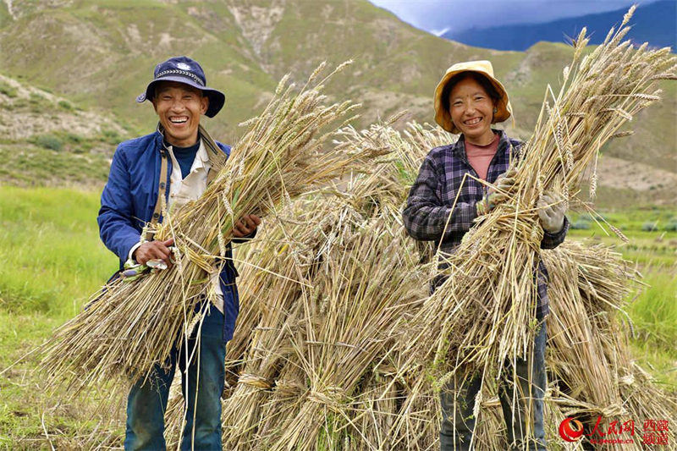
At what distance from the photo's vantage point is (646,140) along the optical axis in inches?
1886

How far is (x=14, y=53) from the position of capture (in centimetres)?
5931

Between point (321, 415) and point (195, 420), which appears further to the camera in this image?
point (321, 415)

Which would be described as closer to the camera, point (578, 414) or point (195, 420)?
point (195, 420)

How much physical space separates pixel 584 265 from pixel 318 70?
1902 millimetres

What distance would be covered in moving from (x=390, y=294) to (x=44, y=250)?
497cm

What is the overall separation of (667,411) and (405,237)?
72.5 inches

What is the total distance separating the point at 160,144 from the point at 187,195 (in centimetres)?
23

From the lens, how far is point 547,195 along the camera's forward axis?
182cm

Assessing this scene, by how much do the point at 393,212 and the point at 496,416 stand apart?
1.17 meters

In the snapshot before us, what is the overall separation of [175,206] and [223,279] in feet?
1.16

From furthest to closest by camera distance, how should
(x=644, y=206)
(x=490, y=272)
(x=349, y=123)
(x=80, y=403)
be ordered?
(x=644, y=206) → (x=80, y=403) → (x=349, y=123) → (x=490, y=272)

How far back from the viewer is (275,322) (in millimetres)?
2789

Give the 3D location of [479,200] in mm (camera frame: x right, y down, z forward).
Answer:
(544, -95, 2025)

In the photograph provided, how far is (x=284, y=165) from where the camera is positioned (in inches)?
83.4

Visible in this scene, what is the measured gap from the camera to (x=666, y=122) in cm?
4916

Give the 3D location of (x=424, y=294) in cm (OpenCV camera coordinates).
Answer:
(43, 34, 261)

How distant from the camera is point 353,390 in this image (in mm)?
2545

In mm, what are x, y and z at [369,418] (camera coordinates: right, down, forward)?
(147, 918, 2496)

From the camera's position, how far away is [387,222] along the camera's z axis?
290 centimetres

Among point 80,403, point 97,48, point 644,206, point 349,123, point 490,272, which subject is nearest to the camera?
point 490,272

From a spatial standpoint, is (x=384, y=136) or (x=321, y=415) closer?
(x=321, y=415)

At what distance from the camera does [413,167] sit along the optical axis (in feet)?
10.2
